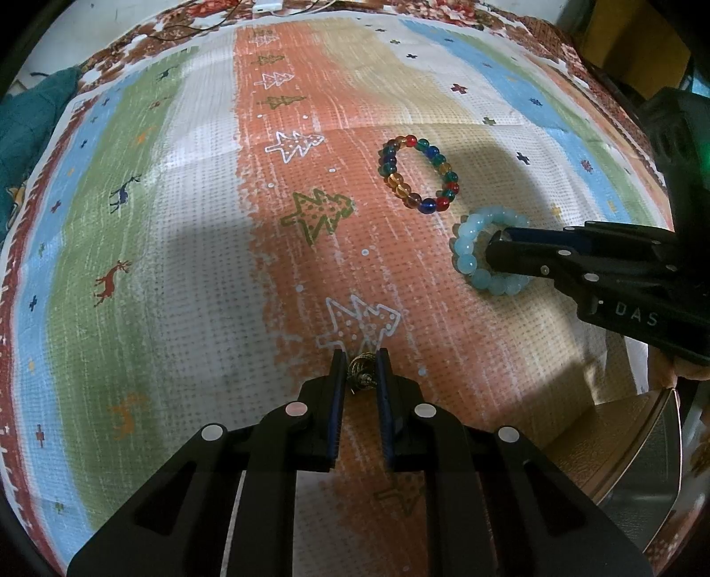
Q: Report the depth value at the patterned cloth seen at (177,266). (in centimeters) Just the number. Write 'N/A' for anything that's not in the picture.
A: 12.9
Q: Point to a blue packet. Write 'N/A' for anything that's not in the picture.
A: N/A
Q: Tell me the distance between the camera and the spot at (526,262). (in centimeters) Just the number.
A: 12.2
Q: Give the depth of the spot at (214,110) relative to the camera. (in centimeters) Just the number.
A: 18.2
